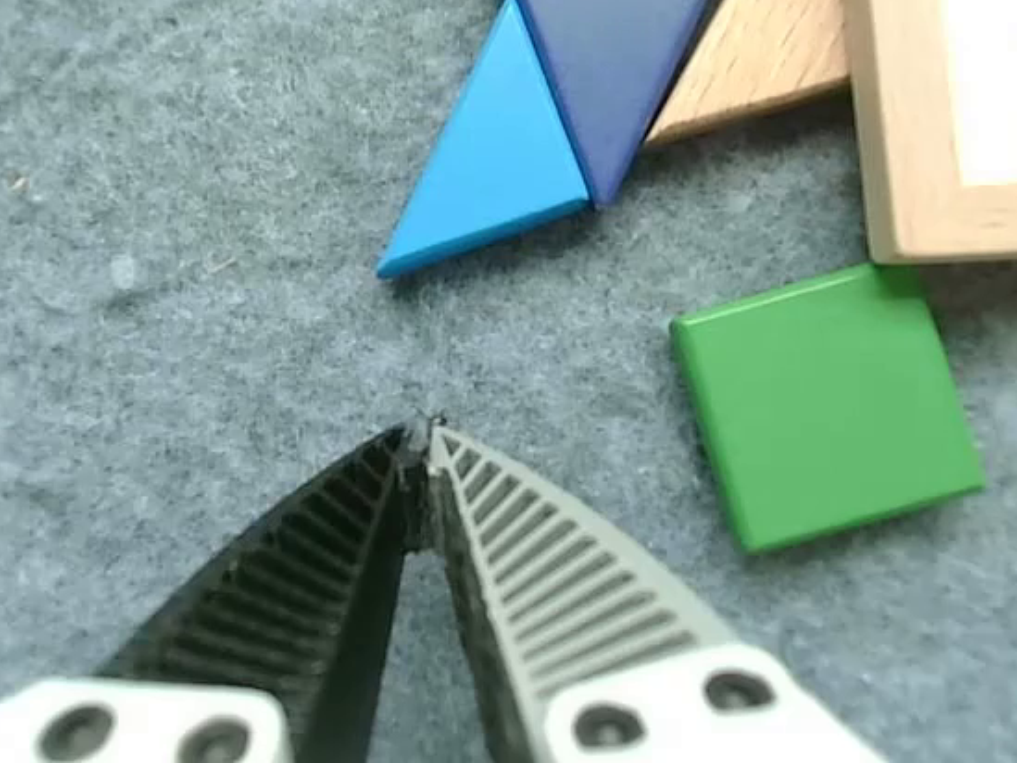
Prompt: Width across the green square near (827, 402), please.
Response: Roughly 1.4 in.

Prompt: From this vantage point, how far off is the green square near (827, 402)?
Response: Maybe 4.6 in.

